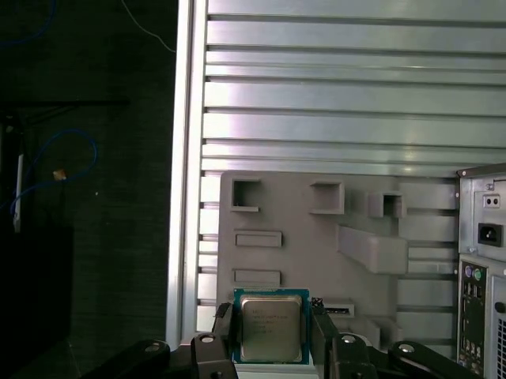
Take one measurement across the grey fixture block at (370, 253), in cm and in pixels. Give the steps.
Real size ≈ 2.9 cm
Edges: (367, 269), (374, 234)
Size in pixels = √((374 - 367)² + (269 - 234)²) = 36 px
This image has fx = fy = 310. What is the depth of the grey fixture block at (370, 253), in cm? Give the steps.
Depth = focal length · real size / size in pixels = 310 · 2.9 / 36 = 25.0 cm
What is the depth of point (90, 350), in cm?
121.7
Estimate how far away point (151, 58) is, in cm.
124.8
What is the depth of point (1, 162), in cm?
110.4
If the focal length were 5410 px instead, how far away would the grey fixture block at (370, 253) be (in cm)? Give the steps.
Depth = focal length · real size / size in pixels = 5410 · 2.9 / 36 = 435.8 cm
